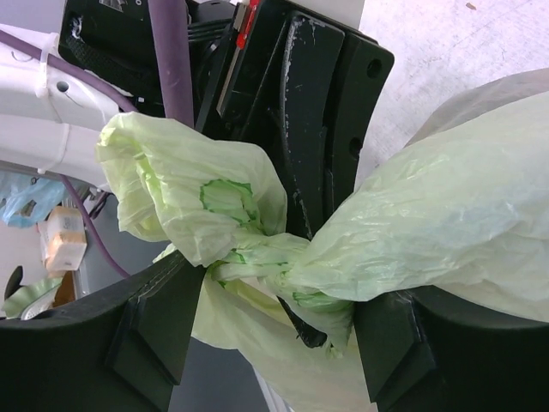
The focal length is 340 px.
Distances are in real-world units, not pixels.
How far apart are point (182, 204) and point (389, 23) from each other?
1.235 ft

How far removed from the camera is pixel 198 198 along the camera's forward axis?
0.10 meters

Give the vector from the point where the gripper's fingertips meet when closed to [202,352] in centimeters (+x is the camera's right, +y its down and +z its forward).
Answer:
(-9.9, 19.7, 34.3)

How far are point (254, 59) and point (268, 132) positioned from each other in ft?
0.10

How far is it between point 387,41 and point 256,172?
338 millimetres

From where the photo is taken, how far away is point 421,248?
96 millimetres

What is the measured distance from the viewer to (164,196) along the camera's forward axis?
0.324 ft

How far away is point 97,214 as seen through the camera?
33.38 inches

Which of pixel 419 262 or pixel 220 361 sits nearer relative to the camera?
pixel 419 262

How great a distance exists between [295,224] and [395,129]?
255mm

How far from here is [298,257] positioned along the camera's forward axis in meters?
0.11

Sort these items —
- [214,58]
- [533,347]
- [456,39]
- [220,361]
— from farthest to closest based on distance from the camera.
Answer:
[220,361] → [456,39] → [214,58] → [533,347]

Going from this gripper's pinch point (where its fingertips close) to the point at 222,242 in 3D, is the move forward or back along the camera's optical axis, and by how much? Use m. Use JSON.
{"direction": "back", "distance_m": 0.039}

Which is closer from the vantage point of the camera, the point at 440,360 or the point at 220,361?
the point at 440,360

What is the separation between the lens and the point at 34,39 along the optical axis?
0.25 metres

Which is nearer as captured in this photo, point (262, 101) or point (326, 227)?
point (326, 227)

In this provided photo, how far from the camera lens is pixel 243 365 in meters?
0.43

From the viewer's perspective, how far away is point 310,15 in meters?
0.13

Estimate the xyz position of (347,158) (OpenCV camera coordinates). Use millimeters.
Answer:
(33, -20, 147)

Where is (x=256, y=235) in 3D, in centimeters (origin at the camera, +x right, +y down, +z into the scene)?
(-0.6, 1.1, 11.9)

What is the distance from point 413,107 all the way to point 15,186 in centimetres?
77.3

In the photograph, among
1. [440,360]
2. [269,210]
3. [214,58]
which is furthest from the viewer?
[214,58]

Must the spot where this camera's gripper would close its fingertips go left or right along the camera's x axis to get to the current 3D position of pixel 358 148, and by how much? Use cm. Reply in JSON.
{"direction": "right", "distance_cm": 4.1}

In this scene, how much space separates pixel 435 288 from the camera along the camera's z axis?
0.09 meters

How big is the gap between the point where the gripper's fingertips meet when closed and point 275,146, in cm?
4.5

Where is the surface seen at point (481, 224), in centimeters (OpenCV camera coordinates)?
(6.1, 0.6, 9.8)

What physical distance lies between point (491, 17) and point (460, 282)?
31.5 centimetres
